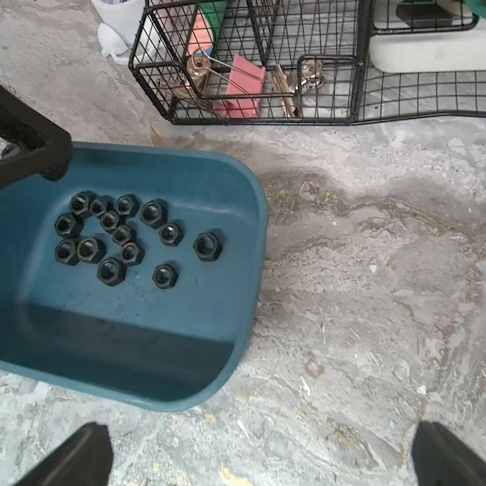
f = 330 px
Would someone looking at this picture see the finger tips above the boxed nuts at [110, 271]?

no

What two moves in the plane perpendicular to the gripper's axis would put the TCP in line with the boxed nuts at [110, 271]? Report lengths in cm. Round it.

left: 14 centimeters / down: 6 centimeters

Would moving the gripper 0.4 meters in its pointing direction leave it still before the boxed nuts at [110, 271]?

no

